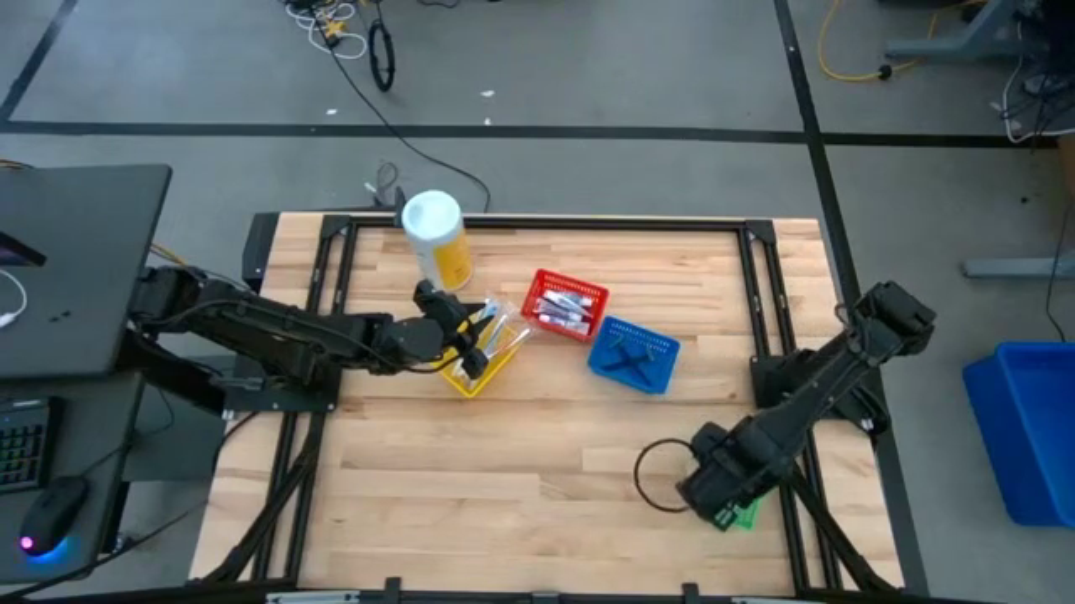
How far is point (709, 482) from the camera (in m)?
0.668
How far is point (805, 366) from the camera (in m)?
0.874
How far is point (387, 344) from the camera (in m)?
0.757
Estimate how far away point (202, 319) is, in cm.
69.6
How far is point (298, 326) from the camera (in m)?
0.733
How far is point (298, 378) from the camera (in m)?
0.897
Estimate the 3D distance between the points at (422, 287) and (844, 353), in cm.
60.6
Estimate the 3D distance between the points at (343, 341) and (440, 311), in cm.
14.5
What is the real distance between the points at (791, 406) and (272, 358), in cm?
76.7
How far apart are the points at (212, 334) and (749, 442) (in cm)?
74.0
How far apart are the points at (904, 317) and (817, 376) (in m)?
0.146
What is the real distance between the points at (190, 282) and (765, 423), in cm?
76.5
